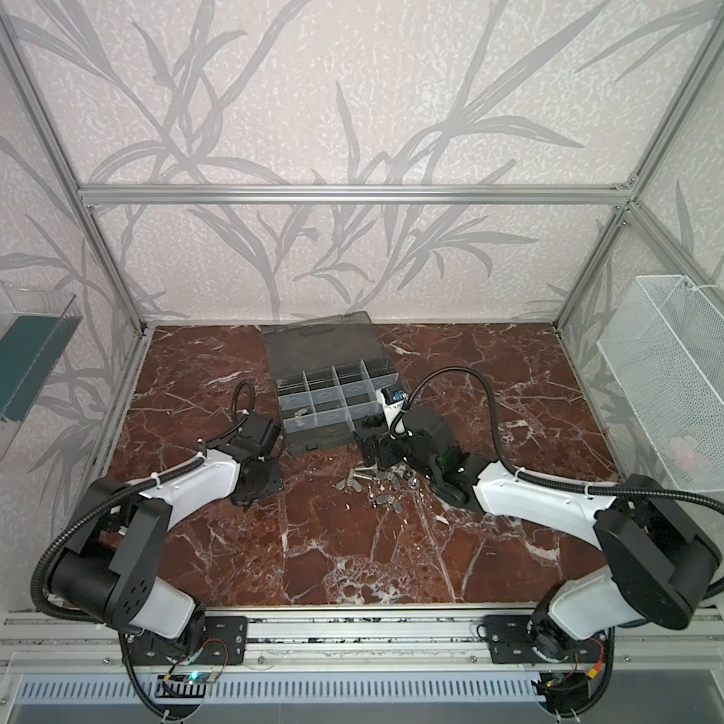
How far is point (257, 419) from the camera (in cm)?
76.0
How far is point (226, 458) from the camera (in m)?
0.66
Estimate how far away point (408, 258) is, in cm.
113.1
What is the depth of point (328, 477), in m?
0.95
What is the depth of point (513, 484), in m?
0.58
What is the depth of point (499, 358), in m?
1.18
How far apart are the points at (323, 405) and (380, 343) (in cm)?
24.0
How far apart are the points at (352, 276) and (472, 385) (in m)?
0.41
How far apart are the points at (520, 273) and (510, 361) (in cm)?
23.1
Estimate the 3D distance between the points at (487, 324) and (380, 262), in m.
0.36
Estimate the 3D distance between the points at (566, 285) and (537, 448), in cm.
47.8
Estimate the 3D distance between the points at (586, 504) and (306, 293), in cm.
87.2
